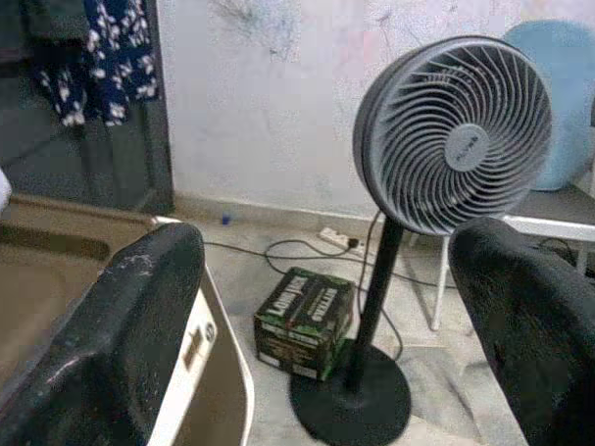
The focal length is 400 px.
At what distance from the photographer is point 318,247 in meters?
1.342

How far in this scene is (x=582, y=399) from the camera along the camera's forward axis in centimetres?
5.8

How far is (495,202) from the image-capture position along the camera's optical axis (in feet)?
1.773

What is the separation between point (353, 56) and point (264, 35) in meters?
0.265

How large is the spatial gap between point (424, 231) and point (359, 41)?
31.35 inches

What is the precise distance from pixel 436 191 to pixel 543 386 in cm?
49.1

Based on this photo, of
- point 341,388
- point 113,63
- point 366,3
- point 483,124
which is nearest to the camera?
point 483,124

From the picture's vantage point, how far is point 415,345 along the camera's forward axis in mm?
1049

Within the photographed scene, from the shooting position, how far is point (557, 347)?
2.43 inches

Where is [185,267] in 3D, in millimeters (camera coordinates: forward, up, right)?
(88, -10, -25)

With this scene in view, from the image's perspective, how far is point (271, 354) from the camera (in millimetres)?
943

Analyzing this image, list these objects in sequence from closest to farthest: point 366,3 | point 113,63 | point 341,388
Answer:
point 113,63, point 341,388, point 366,3

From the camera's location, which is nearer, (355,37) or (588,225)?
(588,225)

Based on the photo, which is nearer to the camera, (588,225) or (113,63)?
(113,63)

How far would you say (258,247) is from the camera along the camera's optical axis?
1.312 metres

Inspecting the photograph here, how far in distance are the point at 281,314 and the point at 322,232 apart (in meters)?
0.517

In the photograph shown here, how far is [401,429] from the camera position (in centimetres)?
84.9

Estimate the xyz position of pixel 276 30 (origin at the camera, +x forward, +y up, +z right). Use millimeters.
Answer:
(1140, 552, -59)

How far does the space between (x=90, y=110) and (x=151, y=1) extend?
481 millimetres

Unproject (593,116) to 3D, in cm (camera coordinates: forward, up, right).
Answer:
(105.8, 28.9, 80.1)

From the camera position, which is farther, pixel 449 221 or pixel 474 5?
pixel 474 5

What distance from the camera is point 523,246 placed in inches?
3.05

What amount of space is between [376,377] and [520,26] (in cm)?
99.0
